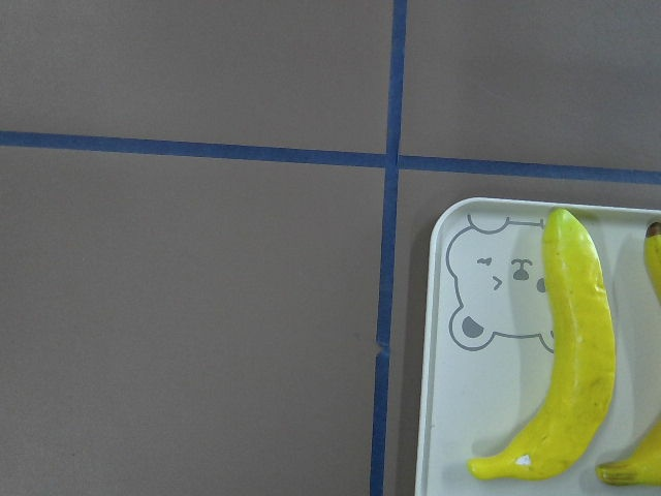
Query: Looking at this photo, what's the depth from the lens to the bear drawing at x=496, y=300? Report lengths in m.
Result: About 0.353 metres.
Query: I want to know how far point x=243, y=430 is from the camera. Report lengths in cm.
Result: About 34.2 centimetres.
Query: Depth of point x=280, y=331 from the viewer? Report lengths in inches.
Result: Estimated at 13.5 inches.
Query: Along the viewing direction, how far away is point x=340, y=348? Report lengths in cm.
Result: About 34.6 centimetres.
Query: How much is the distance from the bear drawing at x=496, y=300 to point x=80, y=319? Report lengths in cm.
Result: Around 29.7 centimetres.
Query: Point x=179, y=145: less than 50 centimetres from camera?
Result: yep
